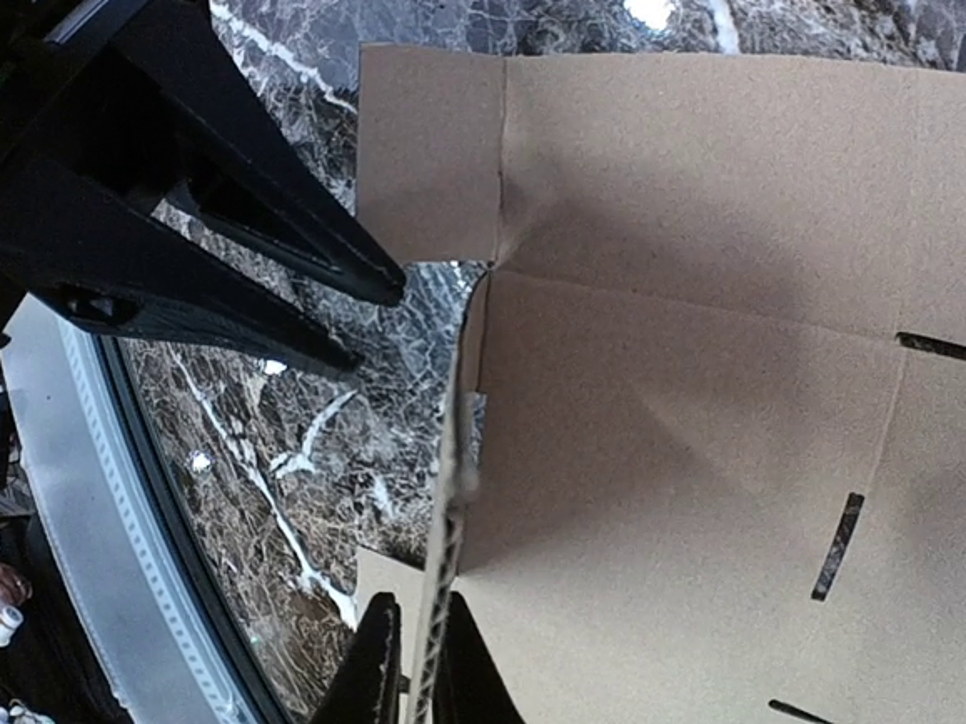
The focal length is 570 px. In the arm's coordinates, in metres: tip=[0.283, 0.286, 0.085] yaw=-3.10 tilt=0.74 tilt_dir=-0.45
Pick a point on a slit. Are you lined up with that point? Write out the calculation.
Slit: pixel (853, 507)
Going straight down, the gripper lands at: (582, 487)
Offset right in the picture ≈ 0.072 m
Offset up in the picture ≈ 0.008 m (measured parallel to the ground, though from here the point appears below the landing spot)
Picture right, in the arm's axes = (cos(yaw), sin(yaw)) = (cos(-3.10), sin(-3.10)) = (-0.999, -0.042)
Picture up, in the arm's axes = (-sin(yaw), cos(yaw)) = (0.042, -0.999)
Move = offset right * picture right + offset up * picture up = 0.072 * (-0.999, -0.042) + 0.008 * (0.042, -0.999) = (-0.072, -0.011) m
Target = tip + move = (0.283, 0.286) + (-0.072, -0.011) = (0.211, 0.275) m
Length of the move = sqrt((-0.072)^2 + (-0.011)^2) = 0.073 m
Lined up (within 0.02 m)? 0.073 >= 0.02, so no
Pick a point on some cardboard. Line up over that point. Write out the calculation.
Cardboard: pixel (716, 236)
Going straight down, the gripper lands at: (582, 487)
Offset right in the picture ≈ 0.032 m
Offset up in the picture ≈ 0.069 m
Picture right, in the arm's axes = (cos(yaw), sin(yaw)) = (cos(-3.10), sin(-3.10)) = (-0.999, -0.042)
Picture up, in the arm's axes = (-sin(yaw), cos(yaw)) = (0.042, -0.999)
Move = offset right * picture right + offset up * picture up = 0.032 * (-0.999, -0.042) + 0.069 * (0.042, -0.999) = (-0.029, -0.070) m
Target = tip + move = (0.283, 0.286) + (-0.029, -0.070) = (0.254, 0.216) m
Length of the move = sqrt((-0.029)^2 + (-0.070)^2) = 0.076 m
Lined up before the move (within 0.02 m)? 0.076 >= 0.02, so no
